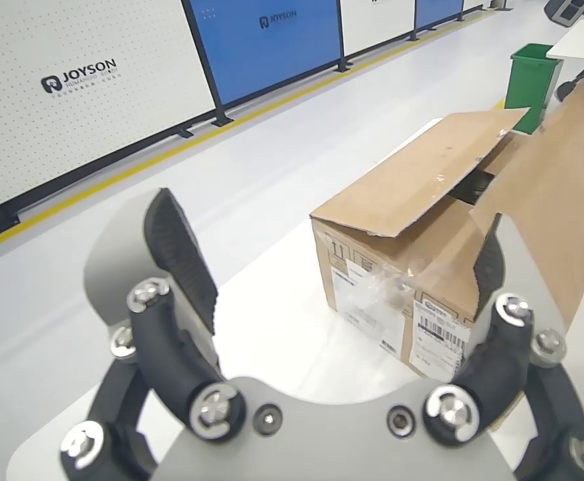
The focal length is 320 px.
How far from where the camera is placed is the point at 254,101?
2.711 meters

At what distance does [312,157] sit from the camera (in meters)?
1.913

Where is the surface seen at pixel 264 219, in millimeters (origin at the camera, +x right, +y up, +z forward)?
(-131, 105, 1577)

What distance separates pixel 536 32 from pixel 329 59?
8.790ft

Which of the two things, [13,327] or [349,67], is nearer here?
[13,327]

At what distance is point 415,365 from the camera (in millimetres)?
343

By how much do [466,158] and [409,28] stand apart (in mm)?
4137

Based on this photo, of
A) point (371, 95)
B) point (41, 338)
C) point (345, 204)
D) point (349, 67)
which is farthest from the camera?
point (349, 67)

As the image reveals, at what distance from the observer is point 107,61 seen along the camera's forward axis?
6.111 feet

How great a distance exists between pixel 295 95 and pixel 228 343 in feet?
8.752

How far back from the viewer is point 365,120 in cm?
214.0

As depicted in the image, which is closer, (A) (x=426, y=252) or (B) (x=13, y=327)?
(A) (x=426, y=252)

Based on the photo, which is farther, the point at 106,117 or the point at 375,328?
the point at 106,117

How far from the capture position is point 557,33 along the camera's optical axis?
2.956m

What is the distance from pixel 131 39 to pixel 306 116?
1.226 m

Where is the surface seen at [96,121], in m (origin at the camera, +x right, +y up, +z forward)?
(-1.216, 0.736, 1.998)

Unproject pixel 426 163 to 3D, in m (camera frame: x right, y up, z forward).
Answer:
(0.153, 0.087, 0.339)

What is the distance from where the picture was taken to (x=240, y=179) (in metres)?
1.866

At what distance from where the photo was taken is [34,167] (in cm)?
191.9

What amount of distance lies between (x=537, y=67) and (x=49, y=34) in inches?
104.47

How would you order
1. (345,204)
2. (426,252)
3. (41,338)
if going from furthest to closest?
(41,338), (345,204), (426,252)

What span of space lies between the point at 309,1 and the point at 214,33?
955mm

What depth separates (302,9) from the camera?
2445 millimetres
